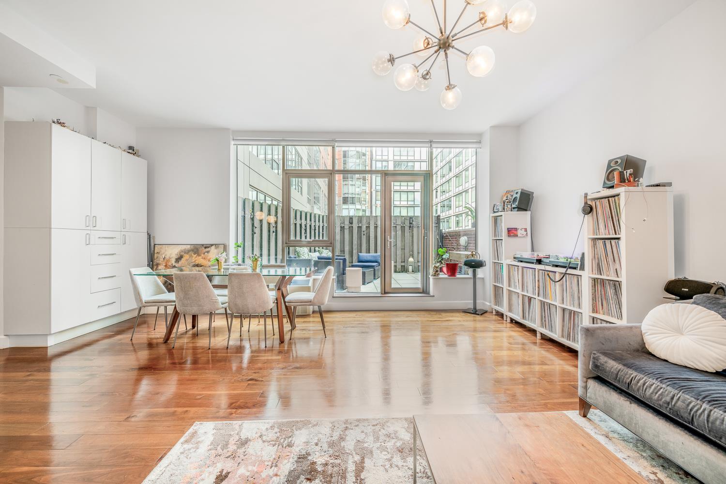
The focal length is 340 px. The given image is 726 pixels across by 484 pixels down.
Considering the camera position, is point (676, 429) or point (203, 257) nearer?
point (676, 429)

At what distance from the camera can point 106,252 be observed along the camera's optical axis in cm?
445

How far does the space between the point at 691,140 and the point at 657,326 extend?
1.63m

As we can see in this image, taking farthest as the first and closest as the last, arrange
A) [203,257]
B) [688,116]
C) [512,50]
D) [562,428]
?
[203,257]
[512,50]
[688,116]
[562,428]

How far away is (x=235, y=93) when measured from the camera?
13.8ft

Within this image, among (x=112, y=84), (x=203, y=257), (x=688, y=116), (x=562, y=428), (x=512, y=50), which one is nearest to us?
(x=562, y=428)

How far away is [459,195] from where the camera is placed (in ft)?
19.2

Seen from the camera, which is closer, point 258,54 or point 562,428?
point 562,428

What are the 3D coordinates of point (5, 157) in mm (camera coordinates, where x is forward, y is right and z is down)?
(3639, -3810, -900)

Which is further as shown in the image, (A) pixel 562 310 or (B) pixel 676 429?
(A) pixel 562 310

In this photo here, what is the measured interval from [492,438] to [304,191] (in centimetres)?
495

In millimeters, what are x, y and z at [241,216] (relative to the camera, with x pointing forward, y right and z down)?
(5652, -2016, -429)

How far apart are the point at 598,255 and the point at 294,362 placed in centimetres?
296

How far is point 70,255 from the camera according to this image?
12.9 feet

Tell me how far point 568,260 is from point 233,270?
12.4 ft

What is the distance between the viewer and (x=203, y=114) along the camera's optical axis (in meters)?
4.88

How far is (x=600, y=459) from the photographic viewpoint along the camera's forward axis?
1246 mm

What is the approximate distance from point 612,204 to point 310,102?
356 centimetres

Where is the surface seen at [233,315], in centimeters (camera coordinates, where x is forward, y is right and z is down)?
(375, -143, 81)

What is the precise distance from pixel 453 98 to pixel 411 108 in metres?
2.36

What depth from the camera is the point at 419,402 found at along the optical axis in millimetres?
2416

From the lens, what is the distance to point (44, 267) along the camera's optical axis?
12.1 ft

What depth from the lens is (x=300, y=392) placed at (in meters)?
2.60
